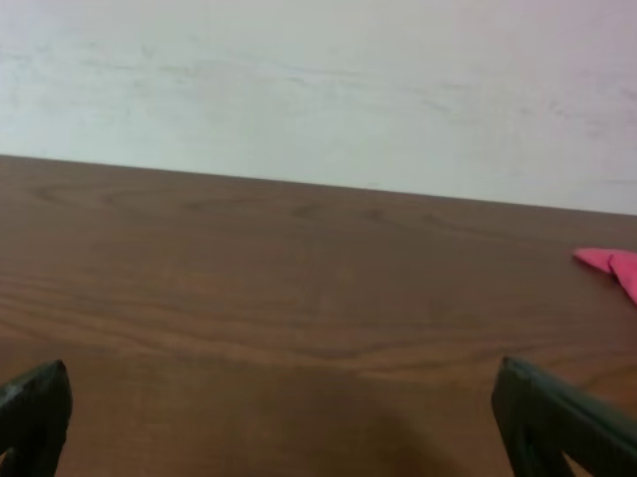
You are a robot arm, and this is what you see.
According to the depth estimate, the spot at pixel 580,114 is fifty-seven centimetres from the camera.
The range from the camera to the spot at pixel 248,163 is sixty centimetres.
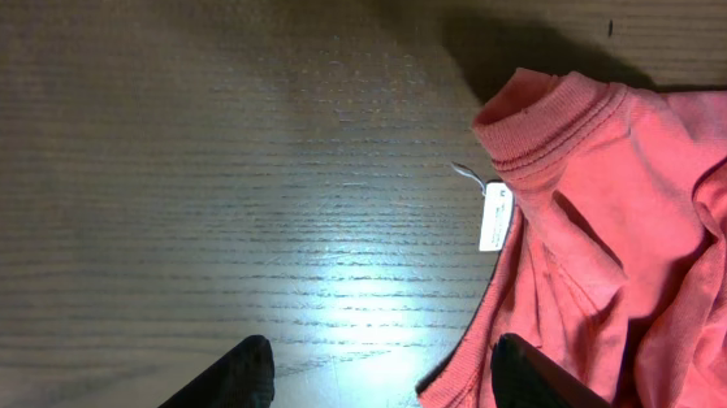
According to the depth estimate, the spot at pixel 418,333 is twenty centimetres from the camera.
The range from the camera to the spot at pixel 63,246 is eighteen centimetres.
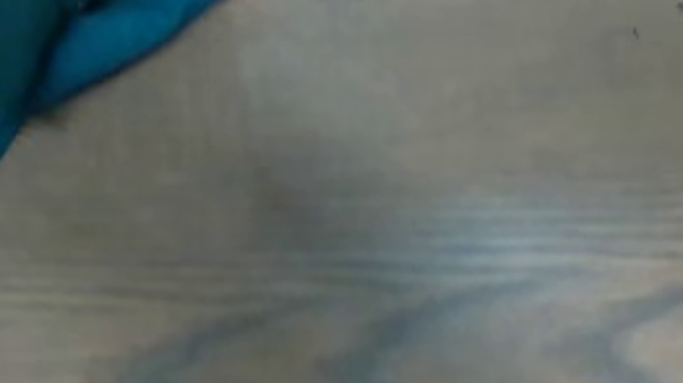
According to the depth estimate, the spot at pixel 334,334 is thirty-nine centimetres from the camera.
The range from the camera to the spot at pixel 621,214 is forty-two centimetres.
